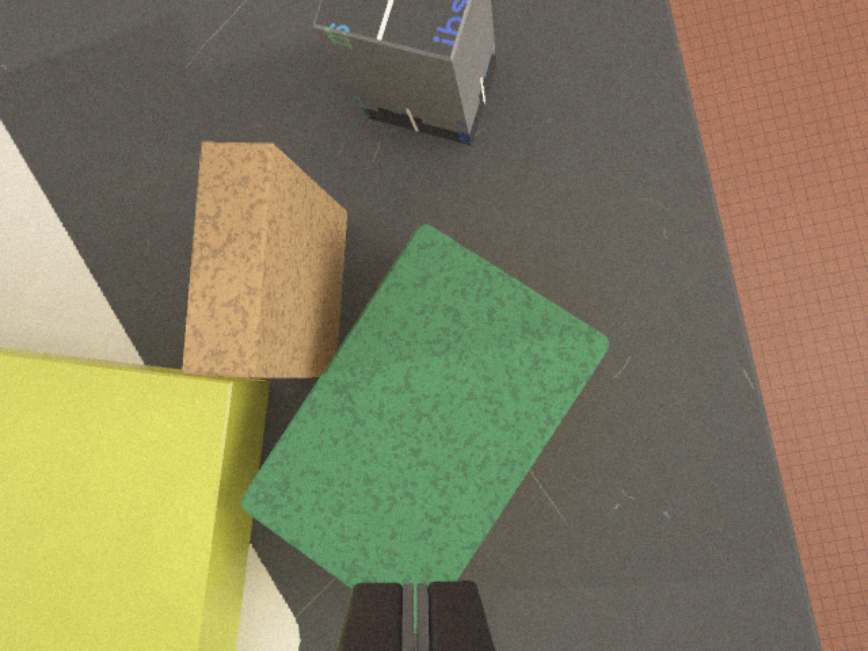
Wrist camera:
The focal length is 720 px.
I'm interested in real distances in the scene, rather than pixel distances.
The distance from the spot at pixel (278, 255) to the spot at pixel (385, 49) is 6.3 centimetres.
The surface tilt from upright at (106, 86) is 90°.
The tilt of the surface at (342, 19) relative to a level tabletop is 0°.
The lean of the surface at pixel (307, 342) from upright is 0°.
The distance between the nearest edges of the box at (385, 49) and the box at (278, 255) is 3.5 centimetres.
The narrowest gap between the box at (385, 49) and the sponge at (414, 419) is 3.8 centimetres.
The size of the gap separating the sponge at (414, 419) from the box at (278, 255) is 0.4 centimetres.
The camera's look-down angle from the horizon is 82°.
